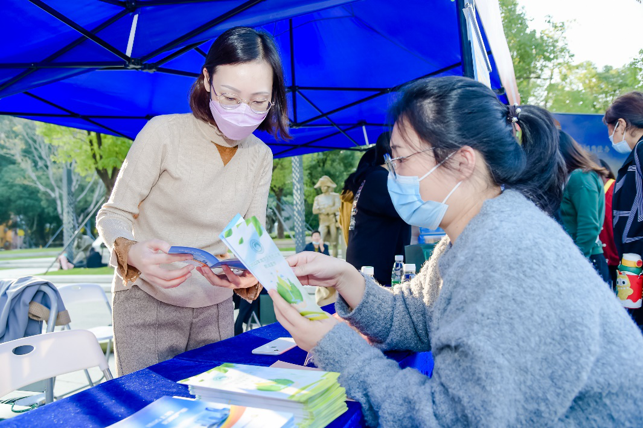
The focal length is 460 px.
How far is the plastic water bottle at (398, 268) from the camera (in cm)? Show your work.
Opposite edges: (399, 255), (396, 284)
Physical span ≈ 21.2 cm
Apparent span = √((399 - 396)² + (284 - 255)²) = 29 px
Depth = focal length · physical span / apparent span = 460 · 21.2 / 29 = 336.3 cm
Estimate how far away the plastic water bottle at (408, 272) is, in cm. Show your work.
Opposite edges: (409, 263), (409, 280)
Physical span ≈ 10.4 cm
Apparent span = 280 - 263 = 17 px
Depth = focal length · physical span / apparent span = 460 · 10.4 / 17 = 281.4 cm
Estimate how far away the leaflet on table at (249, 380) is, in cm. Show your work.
Opposite edges: (180, 380), (325, 391)
Physical span ≈ 34.6 cm
Apparent span = √((325 - 180)² + (391 - 380)²) = 145 px
Depth = focal length · physical span / apparent span = 460 · 34.6 / 145 = 109.8 cm
